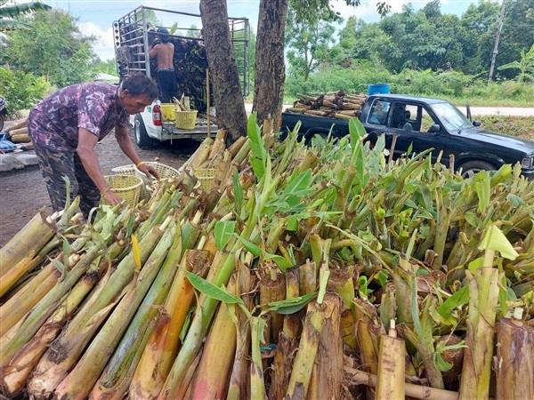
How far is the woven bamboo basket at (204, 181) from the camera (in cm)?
325.0
